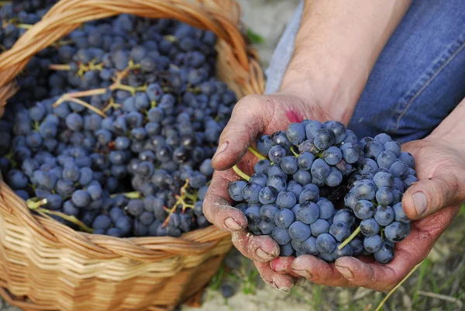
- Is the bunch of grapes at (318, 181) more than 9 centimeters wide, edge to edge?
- Yes.
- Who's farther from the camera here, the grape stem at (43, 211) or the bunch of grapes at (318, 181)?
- The grape stem.
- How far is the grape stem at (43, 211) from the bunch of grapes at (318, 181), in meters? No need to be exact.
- Roughly 0.32 meters.
